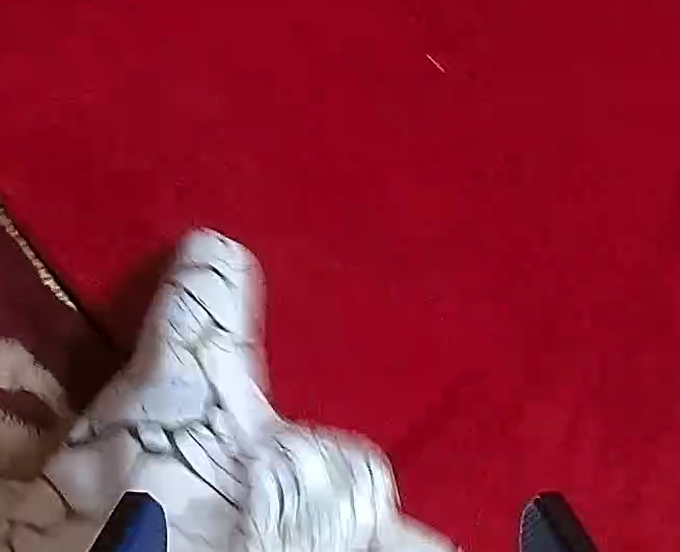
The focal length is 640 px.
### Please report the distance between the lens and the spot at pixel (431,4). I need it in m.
From the lens, the spot at pixel (431,4) is about 0.332 metres away.

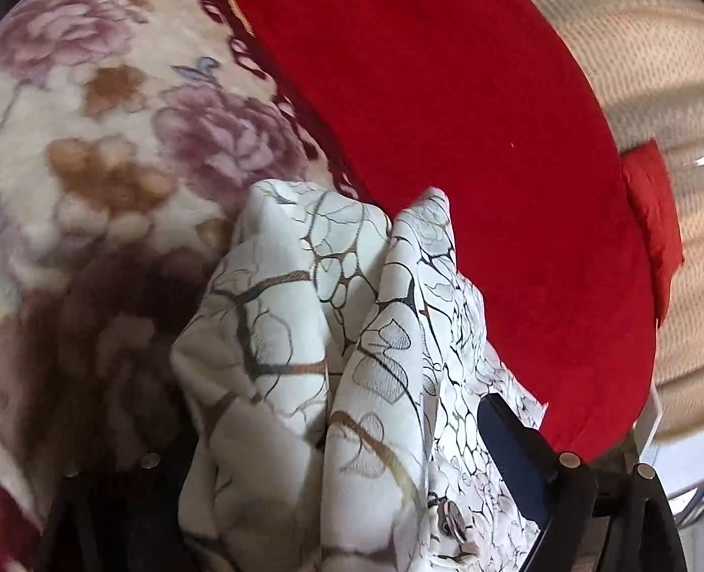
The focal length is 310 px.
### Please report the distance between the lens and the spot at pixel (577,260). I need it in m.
From the lens, the spot at pixel (577,260) is about 0.419 metres away.

